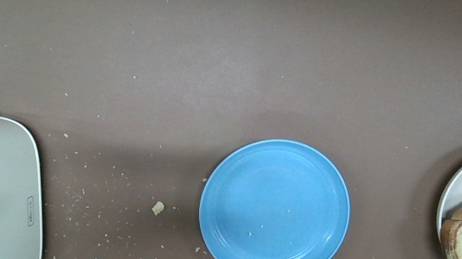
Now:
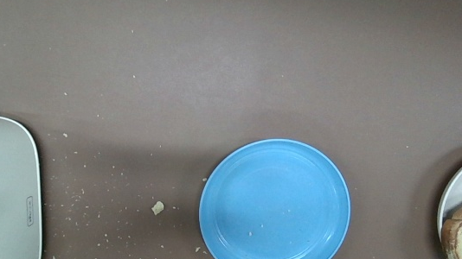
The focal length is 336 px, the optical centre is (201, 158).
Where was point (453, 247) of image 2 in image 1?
[452, 247]
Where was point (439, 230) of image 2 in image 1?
[439, 230]
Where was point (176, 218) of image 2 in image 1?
[176, 219]
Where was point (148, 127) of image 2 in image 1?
[148, 127]
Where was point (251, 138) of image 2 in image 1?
[251, 139]
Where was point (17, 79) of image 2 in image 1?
[18, 80]
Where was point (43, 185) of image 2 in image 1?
[44, 185]
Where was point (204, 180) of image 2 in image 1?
[204, 180]
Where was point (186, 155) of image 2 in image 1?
[186, 156]
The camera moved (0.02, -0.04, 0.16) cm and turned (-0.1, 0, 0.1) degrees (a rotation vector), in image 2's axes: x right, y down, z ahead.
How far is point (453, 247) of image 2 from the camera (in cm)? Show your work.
Match in image 1: (452, 247)
Lens distortion: small
Corrected for the turn = (452, 247) rotated by (0.1, 0, -0.1) degrees = (452, 246)
Disparity in x = 452 - 453 = -1 px, too small to triangulate
Estimated depth ~ 42.6 cm
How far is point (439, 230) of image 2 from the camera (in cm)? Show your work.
Match in image 1: (439, 230)
Lens distortion: small
Corrected for the turn = (439, 230) rotated by (0.1, 0, -0.1) degrees = (439, 229)
Disparity in y = 229 - 230 = -1 px, too small to triangulate
Estimated depth ~ 44.4 cm
